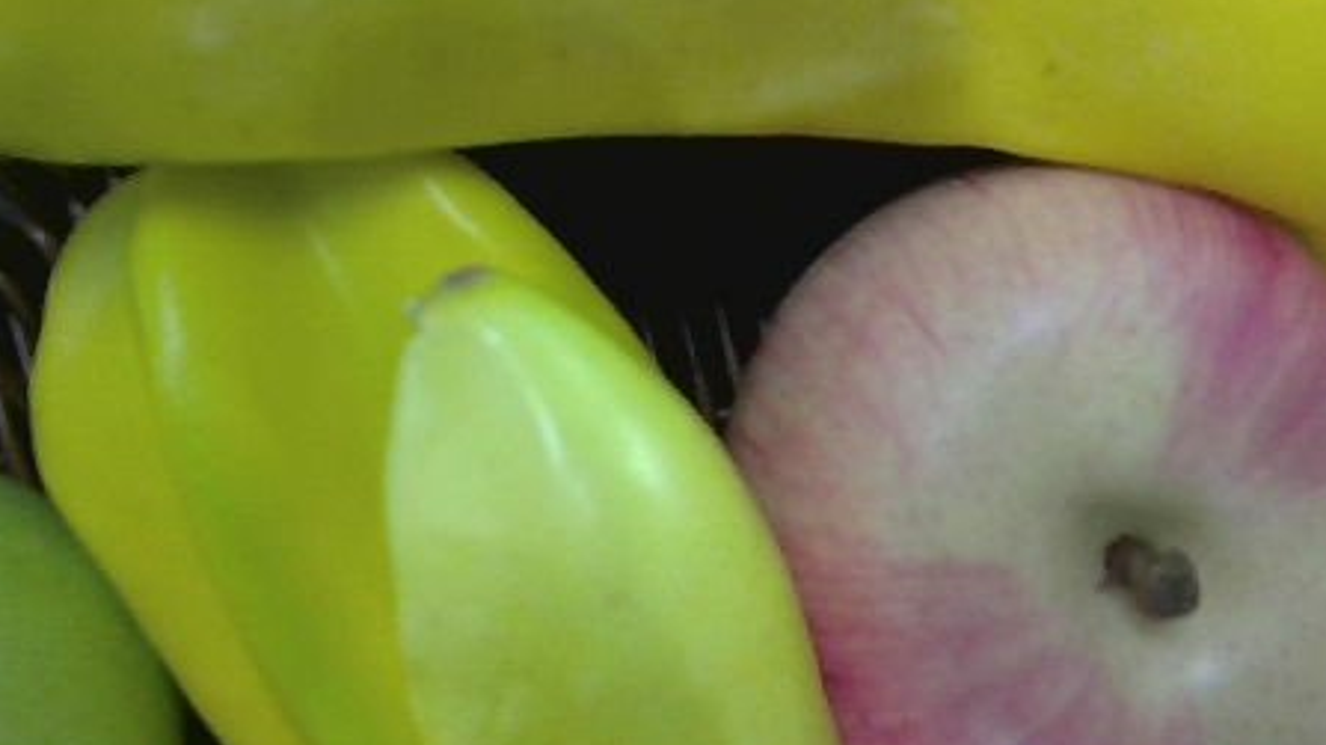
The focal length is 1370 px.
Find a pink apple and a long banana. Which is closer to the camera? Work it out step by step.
Pink apple: pixel (1087, 458), depth ≈ 13.7 cm
Long banana: pixel (621, 707), depth ≈ 11.6 cm
Compare the depths: 11.6 < 13.7
Closer to the camera: long banana
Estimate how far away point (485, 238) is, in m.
0.135
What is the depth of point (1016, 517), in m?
0.137
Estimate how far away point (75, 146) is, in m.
0.124
